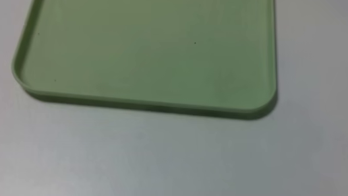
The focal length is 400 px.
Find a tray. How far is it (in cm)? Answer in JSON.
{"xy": [154, 42], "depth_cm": 44.3}
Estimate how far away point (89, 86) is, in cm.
41.1
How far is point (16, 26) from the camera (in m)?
0.44
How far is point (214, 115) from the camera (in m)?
0.41
